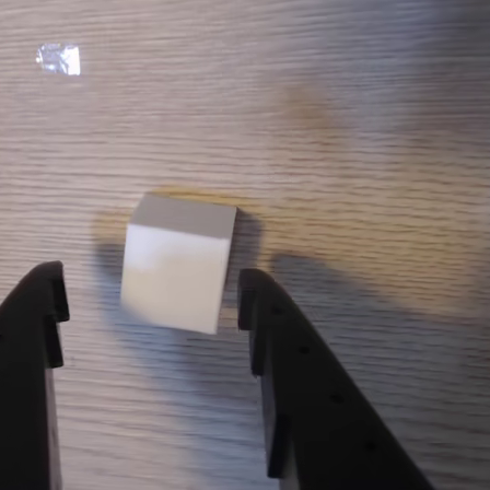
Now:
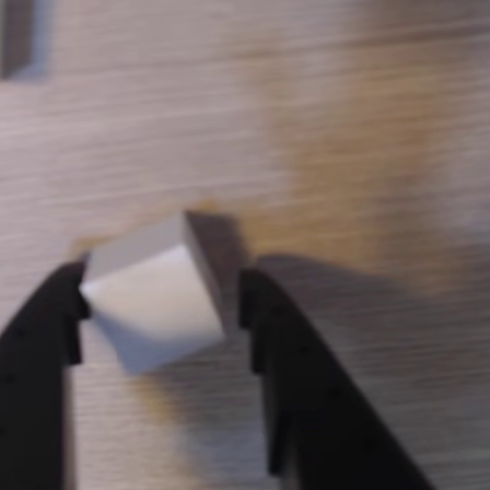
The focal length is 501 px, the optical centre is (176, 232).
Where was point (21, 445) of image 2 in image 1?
on the gripper
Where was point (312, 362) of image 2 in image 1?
on the gripper
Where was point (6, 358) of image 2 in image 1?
on the gripper
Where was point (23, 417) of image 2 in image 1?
on the gripper
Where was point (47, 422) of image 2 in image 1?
on the gripper
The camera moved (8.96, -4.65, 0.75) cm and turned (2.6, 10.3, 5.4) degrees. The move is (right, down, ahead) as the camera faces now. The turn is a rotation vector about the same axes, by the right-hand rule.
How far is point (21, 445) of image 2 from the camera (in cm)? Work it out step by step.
Match in image 1: it moves with the camera, so can't triangulate
Depth by eye ≈ 6.8 cm
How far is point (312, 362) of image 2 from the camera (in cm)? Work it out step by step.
Match in image 1: it moves with the camera, so can't triangulate
Depth by eye ≈ 8.4 cm
